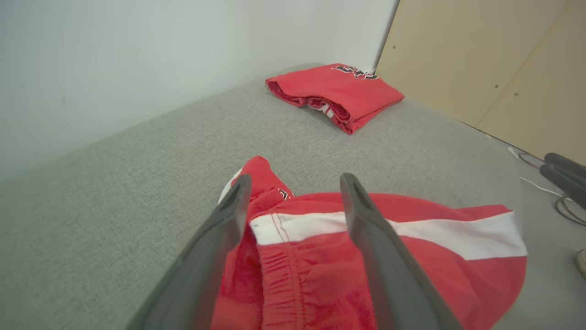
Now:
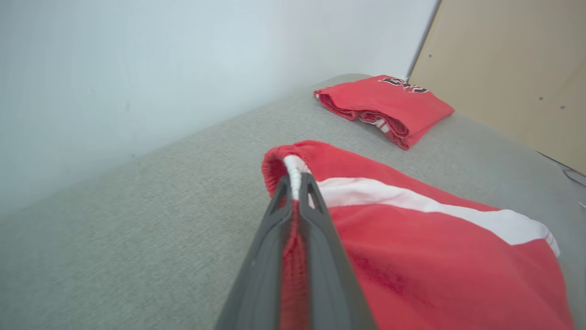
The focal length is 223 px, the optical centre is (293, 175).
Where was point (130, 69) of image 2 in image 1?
[64, 60]
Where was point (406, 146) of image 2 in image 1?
[350, 131]
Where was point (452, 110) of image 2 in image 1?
[401, 95]
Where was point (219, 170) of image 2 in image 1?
[151, 160]
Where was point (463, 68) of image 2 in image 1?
[424, 59]
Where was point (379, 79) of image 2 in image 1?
[331, 67]
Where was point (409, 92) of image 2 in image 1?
[360, 79]
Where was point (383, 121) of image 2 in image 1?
[327, 106]
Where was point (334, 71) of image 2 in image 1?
[295, 61]
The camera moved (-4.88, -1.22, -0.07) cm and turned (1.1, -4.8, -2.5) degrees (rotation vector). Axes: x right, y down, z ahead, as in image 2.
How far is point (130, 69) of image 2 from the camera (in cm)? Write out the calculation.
In image 1: (64, 60)
Lens distortion: too large to triangulate
Estimated depth ≈ 33.0 cm
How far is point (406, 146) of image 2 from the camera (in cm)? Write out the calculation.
In image 1: (350, 131)
Lens distortion: small
Corrected for the turn = (350, 131) rotated by (-1.1, 4.8, 2.5) degrees = (372, 137)
Shift in x = 372 − 406 = -34 px
Pixels from centre = 372 − 293 = 79 px
Depth = (focal length × move right − pixels from centre × move ahead) ÷ shift = (223 × (-4.88) − 79 × (-0.07)) ÷ (-34) = (-1088.24 − (-5.53)) ÷ (-34) = -1082.71 ÷ (-34) = 31.8 cm
